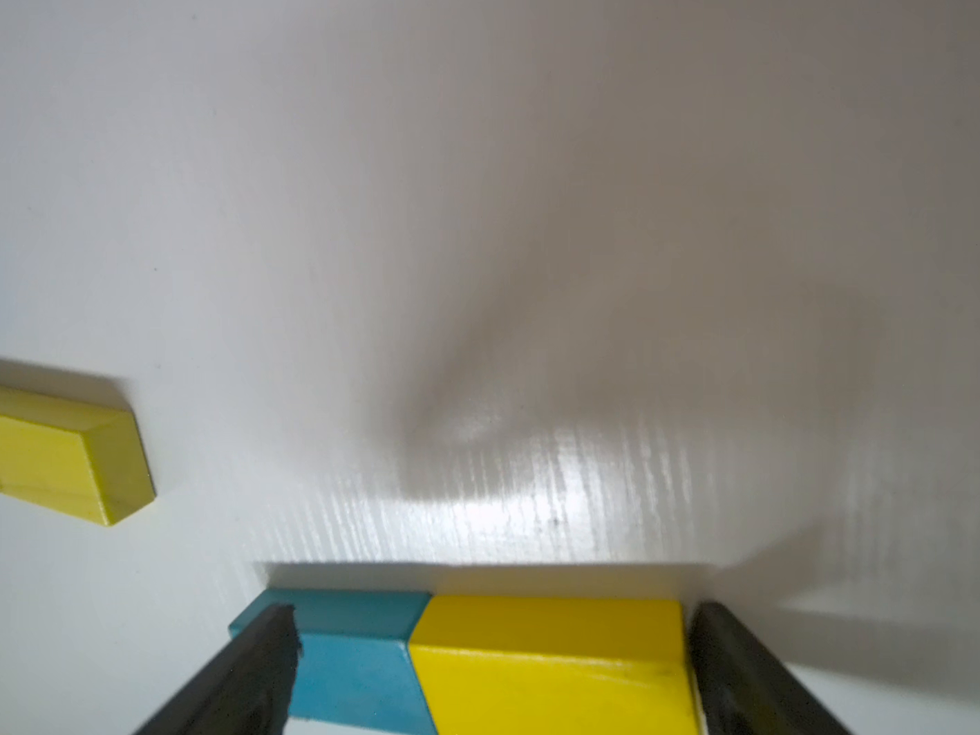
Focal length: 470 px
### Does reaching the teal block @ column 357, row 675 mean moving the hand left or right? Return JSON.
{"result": "left"}

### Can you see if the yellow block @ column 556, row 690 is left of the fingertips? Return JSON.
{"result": false}

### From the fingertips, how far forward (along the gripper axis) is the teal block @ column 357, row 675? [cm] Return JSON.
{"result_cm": 0.8}

